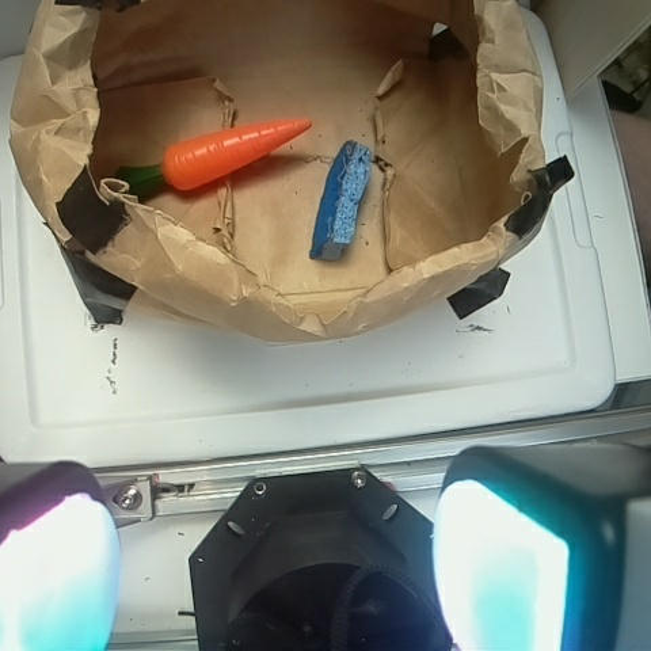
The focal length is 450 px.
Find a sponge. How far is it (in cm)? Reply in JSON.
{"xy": [341, 200], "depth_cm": 27.9}
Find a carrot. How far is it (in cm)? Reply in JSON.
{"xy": [233, 151], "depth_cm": 27.8}
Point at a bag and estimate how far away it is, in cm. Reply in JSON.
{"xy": [255, 292], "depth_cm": 17.0}
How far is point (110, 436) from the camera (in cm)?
29.5
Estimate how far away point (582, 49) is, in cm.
28.1
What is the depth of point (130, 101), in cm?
30.3
